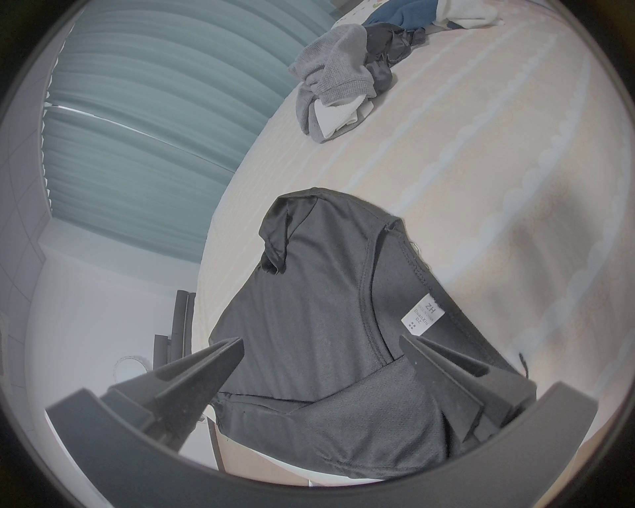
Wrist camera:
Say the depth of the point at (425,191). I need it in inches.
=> About 5.4 inches
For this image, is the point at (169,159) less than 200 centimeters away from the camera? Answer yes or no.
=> Yes
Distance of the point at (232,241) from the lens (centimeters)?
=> About 55.0 centimeters
